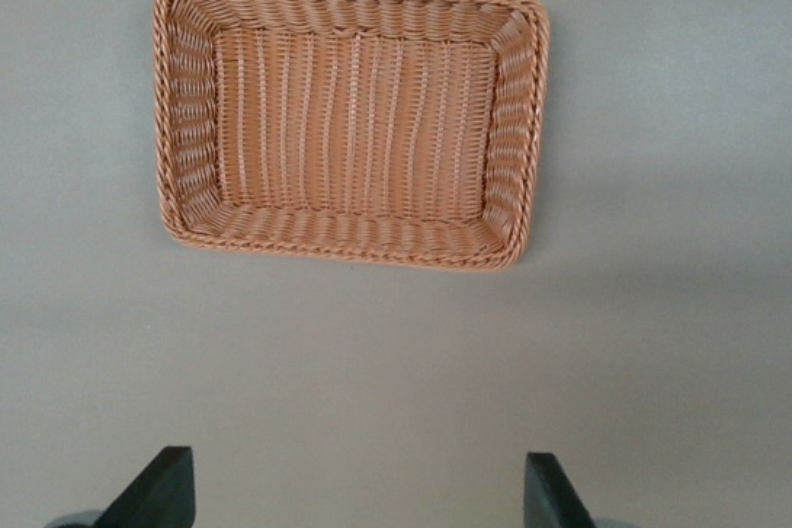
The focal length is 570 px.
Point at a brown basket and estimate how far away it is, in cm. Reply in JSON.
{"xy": [350, 118], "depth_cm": 55.5}
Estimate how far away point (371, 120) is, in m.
0.554
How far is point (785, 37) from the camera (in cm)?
52.8
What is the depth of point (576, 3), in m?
0.528
